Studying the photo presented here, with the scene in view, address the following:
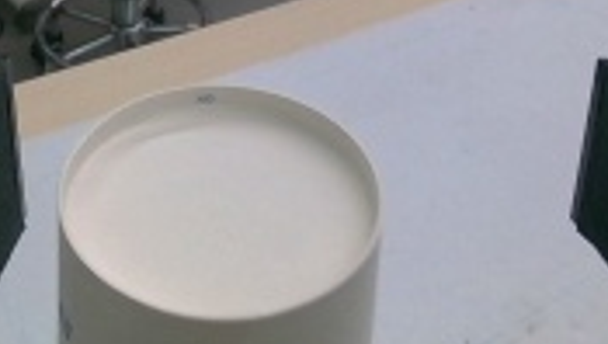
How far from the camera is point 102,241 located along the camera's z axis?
0.11 m

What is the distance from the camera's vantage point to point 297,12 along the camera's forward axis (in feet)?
1.68

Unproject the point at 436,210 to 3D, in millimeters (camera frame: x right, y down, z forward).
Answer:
(62, 17, 372)

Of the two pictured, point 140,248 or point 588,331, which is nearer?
point 140,248

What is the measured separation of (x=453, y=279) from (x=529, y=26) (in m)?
0.23

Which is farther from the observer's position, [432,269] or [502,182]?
[502,182]

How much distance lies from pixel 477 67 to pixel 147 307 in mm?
383

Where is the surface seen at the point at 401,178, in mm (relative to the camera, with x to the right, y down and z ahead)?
(47, 3, 385)

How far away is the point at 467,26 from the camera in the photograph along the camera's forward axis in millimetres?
492

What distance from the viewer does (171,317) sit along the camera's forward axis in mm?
106

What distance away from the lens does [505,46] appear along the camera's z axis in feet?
1.57

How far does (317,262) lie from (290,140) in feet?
0.09

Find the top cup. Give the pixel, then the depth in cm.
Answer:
(220,304), 10.8 cm

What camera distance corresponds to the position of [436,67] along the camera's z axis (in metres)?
0.46

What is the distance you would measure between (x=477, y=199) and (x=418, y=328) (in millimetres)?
85

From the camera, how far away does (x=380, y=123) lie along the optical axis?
414 mm

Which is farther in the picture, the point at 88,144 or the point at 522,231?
the point at 522,231

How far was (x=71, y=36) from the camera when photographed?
1407mm
